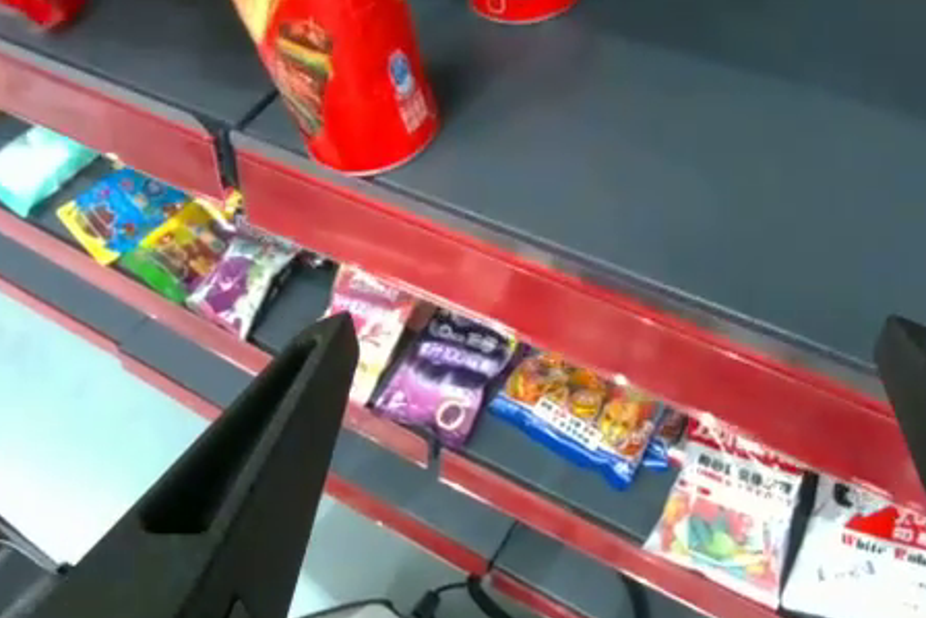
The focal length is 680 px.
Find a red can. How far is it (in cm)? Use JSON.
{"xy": [331, 36], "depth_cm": 25.1}
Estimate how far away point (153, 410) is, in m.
1.313
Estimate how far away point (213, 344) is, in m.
0.855
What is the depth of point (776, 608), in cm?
60.3
